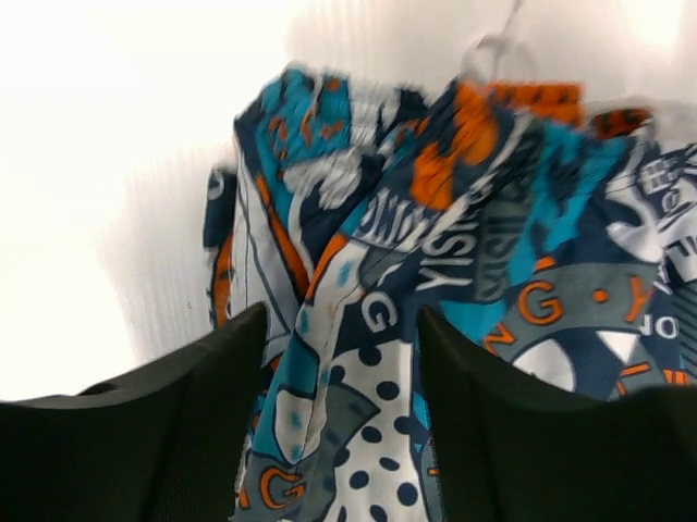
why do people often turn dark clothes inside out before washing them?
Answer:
it helps keep the outside from fading and wearing as quickly.
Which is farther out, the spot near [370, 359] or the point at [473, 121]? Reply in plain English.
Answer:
the spot near [370, 359]
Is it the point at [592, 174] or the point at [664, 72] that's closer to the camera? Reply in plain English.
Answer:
That's the point at [592, 174].
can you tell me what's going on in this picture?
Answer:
a gripper is reaching toward a crumpled piece of patterned fabric with letters and dots on it, lying on a pale surface.
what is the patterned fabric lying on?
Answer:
a plain whitish surface
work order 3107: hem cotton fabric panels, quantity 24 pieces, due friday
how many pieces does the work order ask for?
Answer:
it asks for 24 pieces.
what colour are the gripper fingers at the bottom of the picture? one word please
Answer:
black
